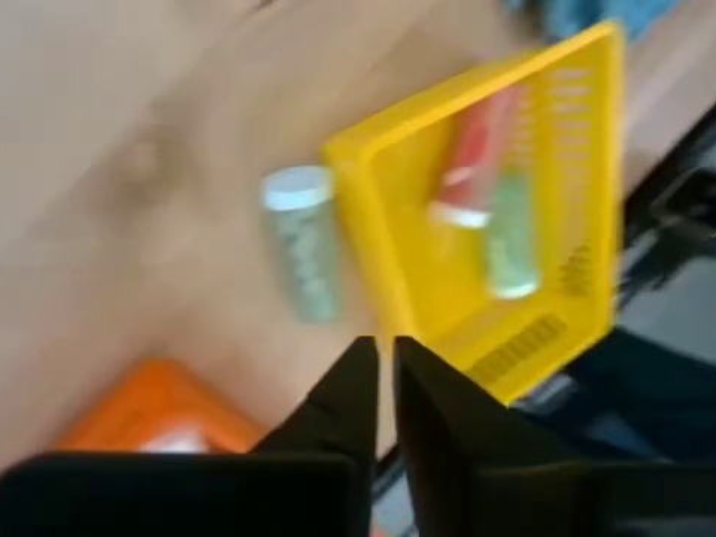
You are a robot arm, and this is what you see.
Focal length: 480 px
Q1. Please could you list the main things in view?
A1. Yellow basket, two green tubes, red tube, orange object, dark gripper

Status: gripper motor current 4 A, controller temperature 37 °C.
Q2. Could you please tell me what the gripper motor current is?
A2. The gripper motor current is 4 A.

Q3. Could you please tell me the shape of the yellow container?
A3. Rectangular, with an open top

Q4. How far does the point at (97, 404) lie from the point of view of this shot (mm)?
A4. 201 millimetres

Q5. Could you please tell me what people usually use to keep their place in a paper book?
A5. A bookmark

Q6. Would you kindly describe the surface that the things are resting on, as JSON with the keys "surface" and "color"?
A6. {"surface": "wood-like tabletop", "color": "light brown"}

Q7. The point at (336, 305) or the white cap located at (297, 188), which one's closer?
A7. the white cap located at (297, 188)

Q8. camera to the point at (176, 357) distance pls
Report lengths in mm.
A8. 218 millimetres

